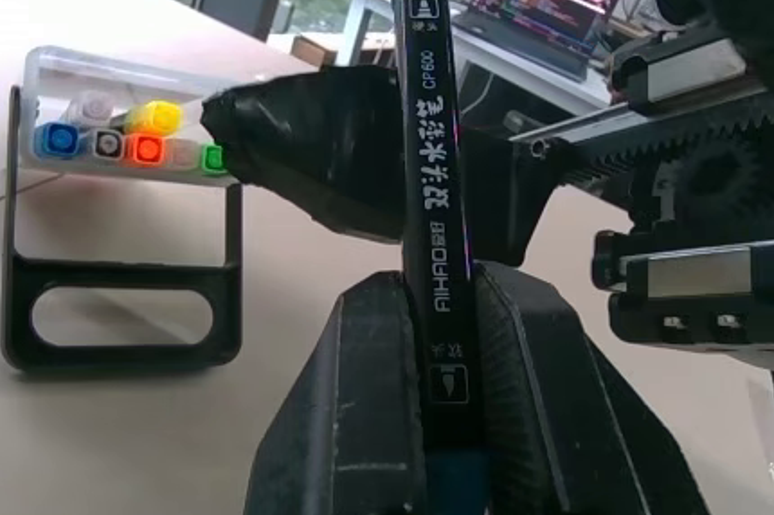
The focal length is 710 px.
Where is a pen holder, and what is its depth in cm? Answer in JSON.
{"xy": [56, 137], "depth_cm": 20.5}
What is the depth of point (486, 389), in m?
0.081
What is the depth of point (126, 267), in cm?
23.6
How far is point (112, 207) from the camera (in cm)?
31.3
